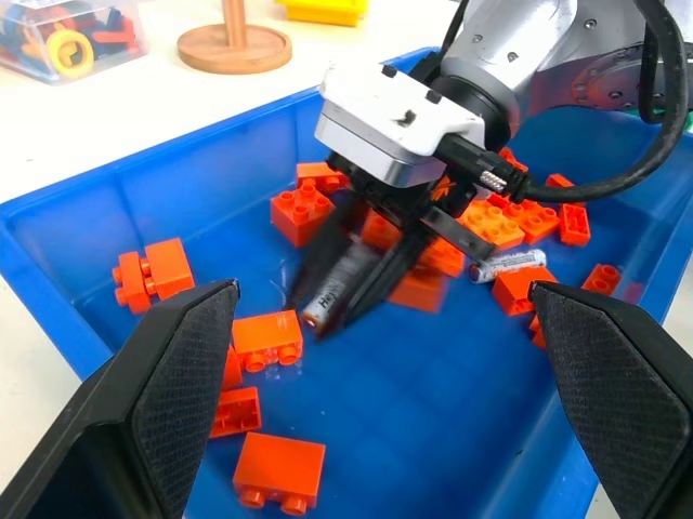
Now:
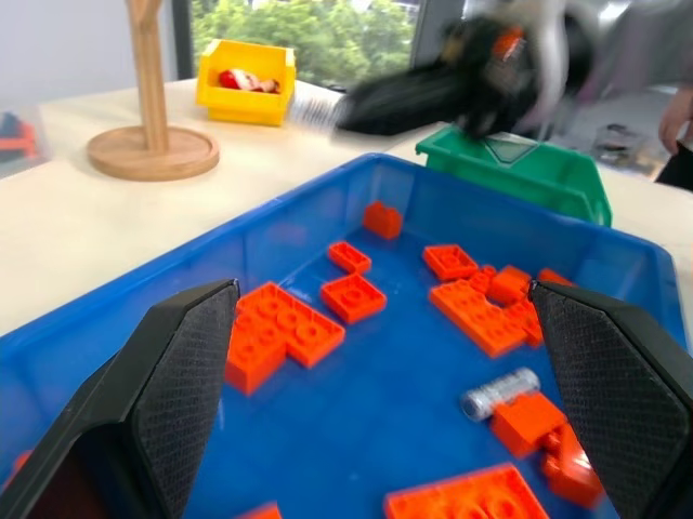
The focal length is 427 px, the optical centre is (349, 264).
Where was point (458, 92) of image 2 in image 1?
out of view
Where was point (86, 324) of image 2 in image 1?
[163, 166]
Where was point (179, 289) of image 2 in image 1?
[236, 150]
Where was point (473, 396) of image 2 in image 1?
[478, 263]
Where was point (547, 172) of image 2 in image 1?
hidden
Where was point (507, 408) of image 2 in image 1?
[508, 275]
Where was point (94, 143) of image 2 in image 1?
[183, 38]
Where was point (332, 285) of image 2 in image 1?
hidden
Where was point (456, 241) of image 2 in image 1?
hidden
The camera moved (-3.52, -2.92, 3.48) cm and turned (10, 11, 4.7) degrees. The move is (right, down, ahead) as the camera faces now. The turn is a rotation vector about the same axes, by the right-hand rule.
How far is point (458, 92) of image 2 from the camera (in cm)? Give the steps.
Same point in image 1: out of view, so can't triangulate
Depth by eye ≈ 21.7 cm
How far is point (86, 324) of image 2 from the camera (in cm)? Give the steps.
Same point in image 1: (163, 166)
Lens distortion: small
Corrected for the turn = (163, 166) rotated by (-10, -11, -4.7) degrees = (56, 256)
Disparity in y = 256 - 324 = -68 px
Pixels from centre = 256 - 264 = -8 px
Depth = (focal length · move down - pixels from centre · move ahead) / disparity = (427 · (-2.92) - (-8) · 3.48) / (-68) = (-1246.84 - (-27.84)) / (-68) = -1219 / (-68) = 17.9 cm
